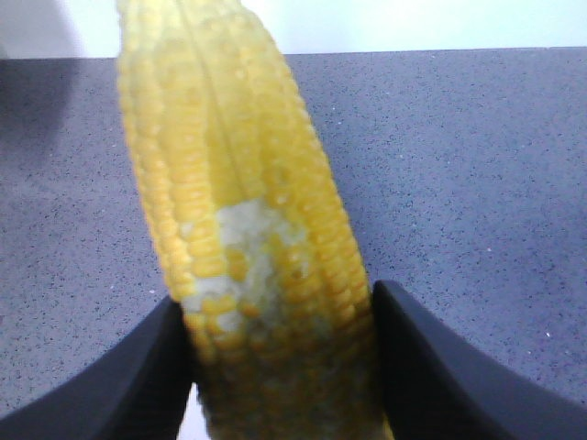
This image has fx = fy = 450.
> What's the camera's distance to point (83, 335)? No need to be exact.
42 centimeters.
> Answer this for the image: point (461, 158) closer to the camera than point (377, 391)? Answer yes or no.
No.
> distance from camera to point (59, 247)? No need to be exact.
46 centimeters.
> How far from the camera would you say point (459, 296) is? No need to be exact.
40 centimeters.
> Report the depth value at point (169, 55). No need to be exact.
9 centimeters.
